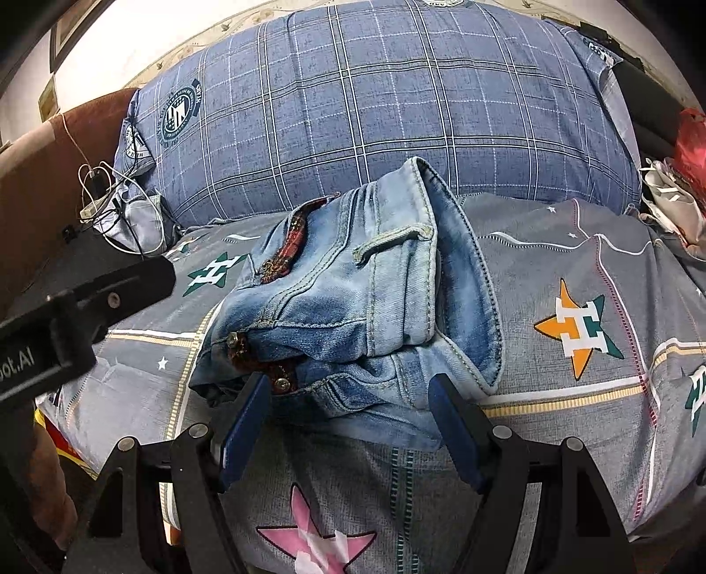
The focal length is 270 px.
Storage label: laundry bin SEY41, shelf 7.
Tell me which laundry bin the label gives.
The label gives laundry bin SEY41.
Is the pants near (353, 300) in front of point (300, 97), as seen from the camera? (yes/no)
yes
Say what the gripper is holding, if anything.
Nothing; its jaws are open.
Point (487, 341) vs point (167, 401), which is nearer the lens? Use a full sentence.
In the depth comparison of point (487, 341) and point (167, 401), the closer one is point (487, 341).
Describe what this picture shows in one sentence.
A bundled blue denim garment lies on a grey star-patterned sheet in front of a long blue plaid pillow, with a black gripper in the foreground.
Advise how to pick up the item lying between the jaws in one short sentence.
Pinch a thick fold of the fabric firmly and lift slowly so it doesn't slip or unfold.
